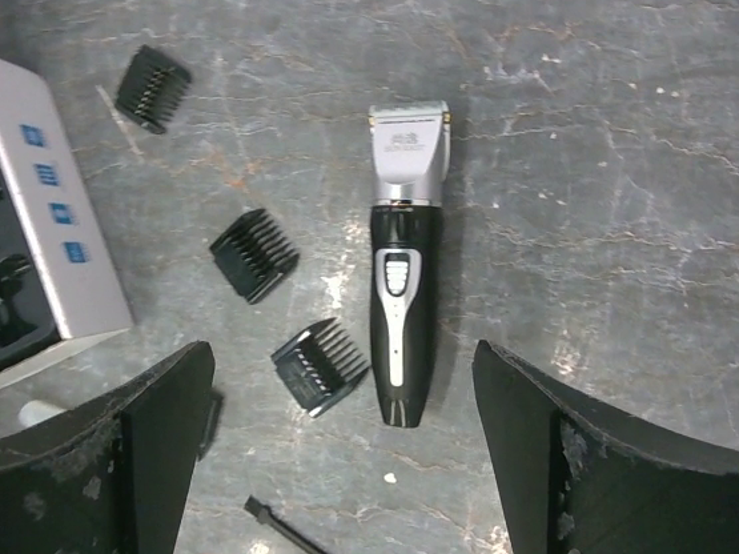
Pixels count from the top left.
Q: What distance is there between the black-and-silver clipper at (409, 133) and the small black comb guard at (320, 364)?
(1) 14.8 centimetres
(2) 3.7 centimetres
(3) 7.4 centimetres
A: 1
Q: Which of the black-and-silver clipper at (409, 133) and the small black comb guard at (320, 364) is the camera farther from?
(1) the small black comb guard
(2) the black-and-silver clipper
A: 1
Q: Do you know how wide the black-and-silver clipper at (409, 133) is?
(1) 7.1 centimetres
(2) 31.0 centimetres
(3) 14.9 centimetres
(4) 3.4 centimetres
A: 4
